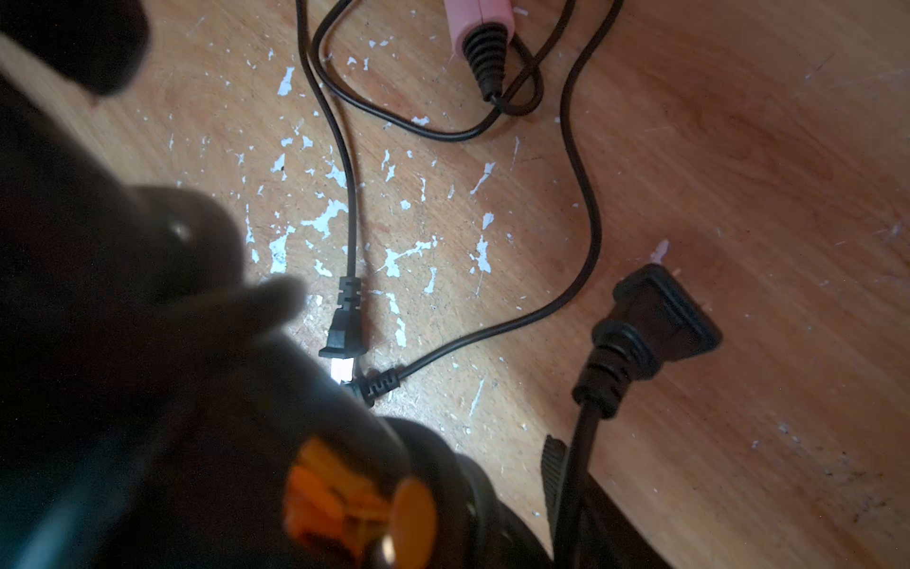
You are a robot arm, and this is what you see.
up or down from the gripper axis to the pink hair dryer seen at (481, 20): Up.
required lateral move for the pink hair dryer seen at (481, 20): Right.
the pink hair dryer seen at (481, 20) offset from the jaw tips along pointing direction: 13.3 cm.
